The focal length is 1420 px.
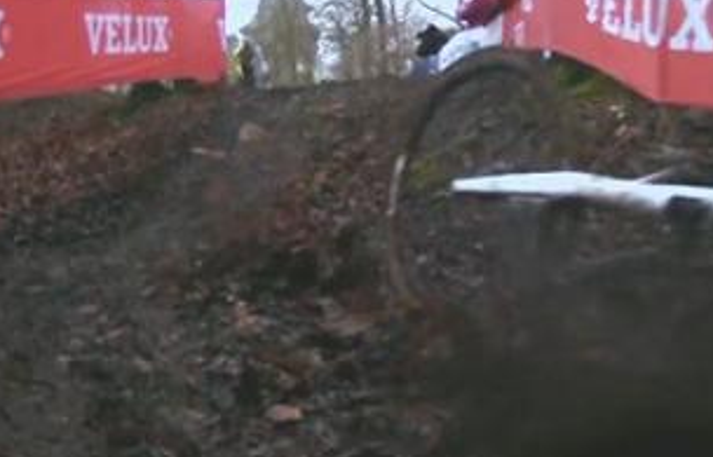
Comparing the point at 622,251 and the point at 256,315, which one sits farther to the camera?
the point at 256,315

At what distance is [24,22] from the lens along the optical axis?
13.4m

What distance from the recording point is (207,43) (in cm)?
2027

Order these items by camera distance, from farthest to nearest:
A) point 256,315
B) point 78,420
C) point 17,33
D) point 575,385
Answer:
1. point 17,33
2. point 256,315
3. point 78,420
4. point 575,385

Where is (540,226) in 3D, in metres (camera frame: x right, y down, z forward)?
(0.65, -0.01, 4.96)

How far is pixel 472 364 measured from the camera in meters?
5.08

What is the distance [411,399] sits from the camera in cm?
546

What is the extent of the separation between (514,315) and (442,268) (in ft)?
3.30

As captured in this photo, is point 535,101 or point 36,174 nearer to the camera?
point 535,101

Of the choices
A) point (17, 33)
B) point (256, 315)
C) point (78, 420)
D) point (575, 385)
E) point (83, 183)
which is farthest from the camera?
point (17, 33)

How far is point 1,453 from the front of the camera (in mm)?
4862

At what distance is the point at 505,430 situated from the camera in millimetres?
4783

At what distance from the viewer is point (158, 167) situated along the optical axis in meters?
10.4

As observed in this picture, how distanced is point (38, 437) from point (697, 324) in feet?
7.60

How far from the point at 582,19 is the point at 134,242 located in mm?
4028

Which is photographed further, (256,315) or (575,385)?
(256,315)

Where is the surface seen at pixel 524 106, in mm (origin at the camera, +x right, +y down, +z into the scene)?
(688, -500, 5773)

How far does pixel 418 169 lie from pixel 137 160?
16.4 feet

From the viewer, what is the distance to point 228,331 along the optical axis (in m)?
6.29

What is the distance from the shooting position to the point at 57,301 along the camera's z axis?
6851 mm

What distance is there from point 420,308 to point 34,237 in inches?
131

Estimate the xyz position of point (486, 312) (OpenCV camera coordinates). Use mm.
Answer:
(463, 299, 5040)

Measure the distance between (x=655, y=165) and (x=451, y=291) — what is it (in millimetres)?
940
